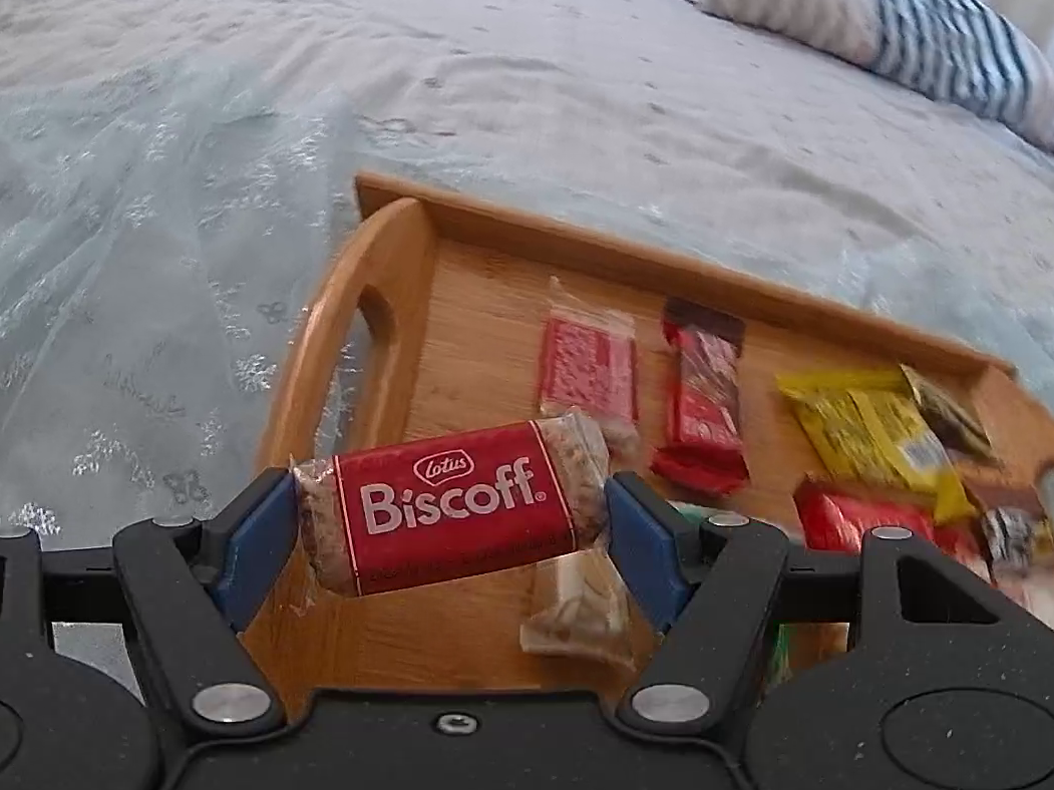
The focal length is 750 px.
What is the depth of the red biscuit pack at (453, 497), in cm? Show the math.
Physical span ≈ 2.8 cm
Edge pixels: (442, 436), (468, 575)
Span in the image = √((468 − 442)² + (575 − 436)²) = 141 px
Depth = focal length × physical span / span in the image = 750 × 2.8 / 141 = 14.9 cm
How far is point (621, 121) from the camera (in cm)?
50.7
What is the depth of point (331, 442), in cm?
21.6
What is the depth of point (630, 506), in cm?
12.4
